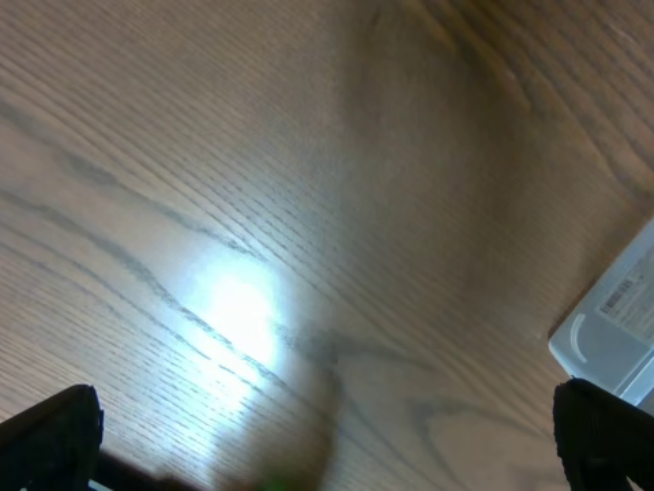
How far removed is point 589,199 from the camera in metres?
0.30

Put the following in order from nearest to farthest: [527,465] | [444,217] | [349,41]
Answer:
[349,41]
[444,217]
[527,465]

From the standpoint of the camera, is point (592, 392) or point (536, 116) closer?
point (592, 392)

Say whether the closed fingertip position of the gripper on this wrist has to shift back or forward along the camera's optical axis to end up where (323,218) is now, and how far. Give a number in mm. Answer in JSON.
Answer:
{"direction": "forward", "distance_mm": 205}

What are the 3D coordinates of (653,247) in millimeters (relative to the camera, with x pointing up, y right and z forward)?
(-1, 212, 278)

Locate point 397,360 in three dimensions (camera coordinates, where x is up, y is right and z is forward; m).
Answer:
(-0.085, 0.052, 0.326)

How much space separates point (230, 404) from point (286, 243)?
0.435 feet

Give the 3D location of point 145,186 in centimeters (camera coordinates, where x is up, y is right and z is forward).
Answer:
(3.9, -12.0, 29.5)

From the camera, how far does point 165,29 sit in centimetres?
27.2

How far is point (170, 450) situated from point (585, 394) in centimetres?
33.9

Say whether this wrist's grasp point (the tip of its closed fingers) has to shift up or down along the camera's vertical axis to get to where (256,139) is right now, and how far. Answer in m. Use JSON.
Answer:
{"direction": "up", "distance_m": 0.102}

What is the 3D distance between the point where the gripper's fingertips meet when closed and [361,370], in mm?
241

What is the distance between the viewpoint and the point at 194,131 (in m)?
0.29

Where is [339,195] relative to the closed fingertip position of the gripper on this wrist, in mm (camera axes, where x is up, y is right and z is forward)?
(67, 7, 201)

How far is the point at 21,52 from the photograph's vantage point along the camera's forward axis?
0.903 ft

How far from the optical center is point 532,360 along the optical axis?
0.33 meters

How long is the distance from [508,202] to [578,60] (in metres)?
0.10

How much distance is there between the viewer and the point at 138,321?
0.32 metres

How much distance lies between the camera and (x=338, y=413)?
1.103ft

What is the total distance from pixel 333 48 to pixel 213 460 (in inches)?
12.32

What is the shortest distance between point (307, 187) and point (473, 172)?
11.1 cm

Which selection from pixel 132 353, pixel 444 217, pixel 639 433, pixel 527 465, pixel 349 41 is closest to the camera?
pixel 639 433

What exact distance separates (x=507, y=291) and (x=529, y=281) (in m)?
0.02

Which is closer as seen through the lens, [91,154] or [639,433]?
[639,433]

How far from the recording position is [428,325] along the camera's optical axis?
31.9cm

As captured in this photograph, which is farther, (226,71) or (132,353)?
(132,353)

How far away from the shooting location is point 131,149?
289 mm
